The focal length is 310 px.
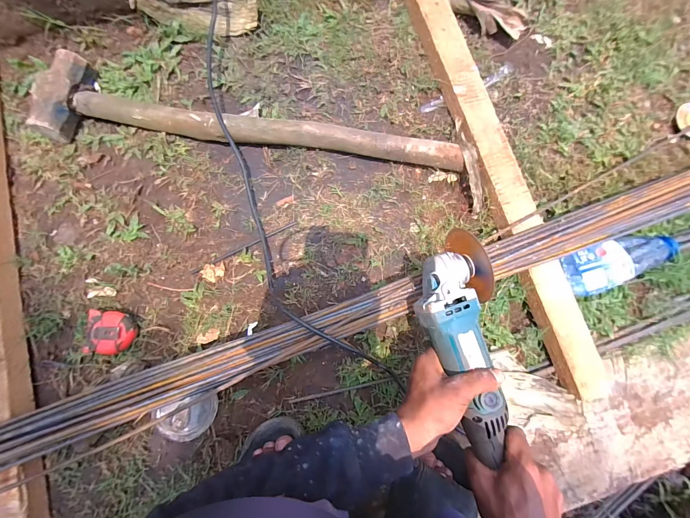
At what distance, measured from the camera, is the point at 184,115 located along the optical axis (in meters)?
0.477

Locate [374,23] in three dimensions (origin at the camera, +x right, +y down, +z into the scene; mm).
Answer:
(52, -418, 546)

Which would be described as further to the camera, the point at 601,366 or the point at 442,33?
the point at 442,33

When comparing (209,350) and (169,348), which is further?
(169,348)

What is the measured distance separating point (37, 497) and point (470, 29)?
0.994 m

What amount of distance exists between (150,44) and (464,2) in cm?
54.2

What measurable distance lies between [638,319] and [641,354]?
0.059 metres

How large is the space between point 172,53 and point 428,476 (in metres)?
0.774

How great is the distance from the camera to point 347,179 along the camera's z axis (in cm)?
51.3

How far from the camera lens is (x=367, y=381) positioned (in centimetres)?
48.6

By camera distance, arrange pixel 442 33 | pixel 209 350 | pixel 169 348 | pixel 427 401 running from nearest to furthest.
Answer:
pixel 427 401 → pixel 209 350 → pixel 169 348 → pixel 442 33

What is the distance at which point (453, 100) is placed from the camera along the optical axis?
0.511 metres

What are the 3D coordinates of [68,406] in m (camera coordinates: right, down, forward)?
(-0.359, 0.192, 0.399)

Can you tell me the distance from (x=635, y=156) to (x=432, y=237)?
40.1 centimetres

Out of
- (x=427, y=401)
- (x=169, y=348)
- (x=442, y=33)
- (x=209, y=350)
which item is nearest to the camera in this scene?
(x=427, y=401)

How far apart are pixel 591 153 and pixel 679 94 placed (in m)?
0.230

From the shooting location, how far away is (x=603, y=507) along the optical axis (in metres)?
0.836

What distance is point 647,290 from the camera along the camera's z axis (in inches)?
20.63

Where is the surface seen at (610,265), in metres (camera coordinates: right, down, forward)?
(0.420, 0.010, 0.485)

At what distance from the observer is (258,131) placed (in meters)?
0.477

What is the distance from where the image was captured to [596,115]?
1.809ft

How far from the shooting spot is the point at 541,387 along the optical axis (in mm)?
485
